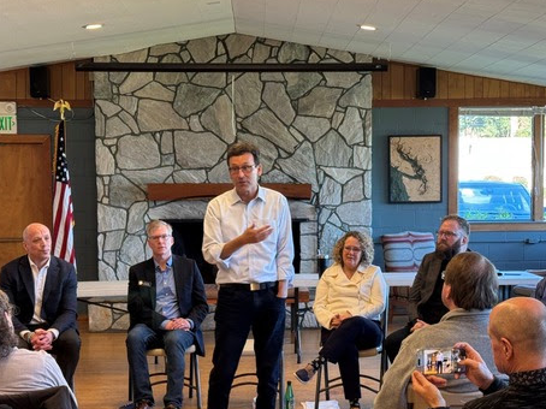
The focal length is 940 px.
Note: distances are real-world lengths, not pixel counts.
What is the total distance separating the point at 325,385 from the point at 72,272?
177 centimetres

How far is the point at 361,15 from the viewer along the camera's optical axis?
7394mm

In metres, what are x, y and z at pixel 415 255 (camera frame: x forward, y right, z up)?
(9.41, 1.43, -0.51)

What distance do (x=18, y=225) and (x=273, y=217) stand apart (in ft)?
18.3

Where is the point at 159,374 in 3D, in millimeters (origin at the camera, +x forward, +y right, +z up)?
(6357, -767, -1150)

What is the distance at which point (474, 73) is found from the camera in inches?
379

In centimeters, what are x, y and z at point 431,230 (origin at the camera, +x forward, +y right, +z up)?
(972, 164, -27)

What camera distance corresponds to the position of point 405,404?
3043mm

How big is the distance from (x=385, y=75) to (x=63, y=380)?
6.87 meters

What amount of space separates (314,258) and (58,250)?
2.48 meters

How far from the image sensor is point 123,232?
9.15 m

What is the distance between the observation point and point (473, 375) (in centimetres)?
281

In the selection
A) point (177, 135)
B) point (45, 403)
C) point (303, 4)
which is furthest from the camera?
point (177, 135)

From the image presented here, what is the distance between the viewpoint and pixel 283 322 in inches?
181

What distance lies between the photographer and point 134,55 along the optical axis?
30.2 feet

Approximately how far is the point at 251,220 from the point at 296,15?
3.74 m

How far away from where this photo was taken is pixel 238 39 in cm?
928

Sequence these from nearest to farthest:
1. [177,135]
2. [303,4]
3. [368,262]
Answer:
[368,262] < [303,4] < [177,135]

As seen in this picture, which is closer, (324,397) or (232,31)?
(324,397)

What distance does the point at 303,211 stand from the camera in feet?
30.0

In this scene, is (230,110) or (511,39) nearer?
(511,39)

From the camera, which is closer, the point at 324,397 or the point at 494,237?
the point at 324,397

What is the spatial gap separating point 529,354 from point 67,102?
7.62 m
